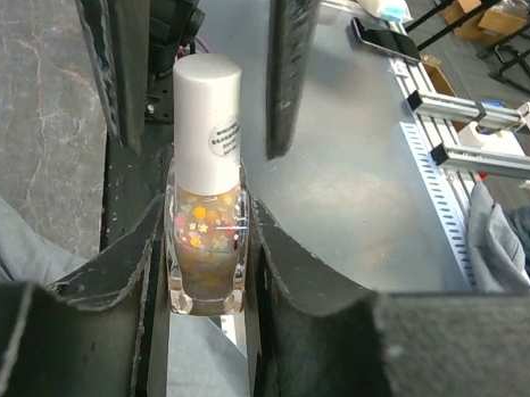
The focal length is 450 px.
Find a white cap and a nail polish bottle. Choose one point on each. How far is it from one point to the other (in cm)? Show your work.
White cap: pixel (206, 79), depth ≈ 9.2 cm
Nail polish bottle: pixel (206, 195), depth ≈ 10.7 cm
Difference in the image plane ≈ 2.6 cm
Depth difference = 10.7 - 9.2 = 1.5 cm
Total distance = √(difference in the image plane² + depth difference²) = √(2.6² + 1.5²) = 3.0 cm
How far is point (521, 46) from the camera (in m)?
3.004
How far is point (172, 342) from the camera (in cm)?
36.1
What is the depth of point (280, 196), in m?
0.557
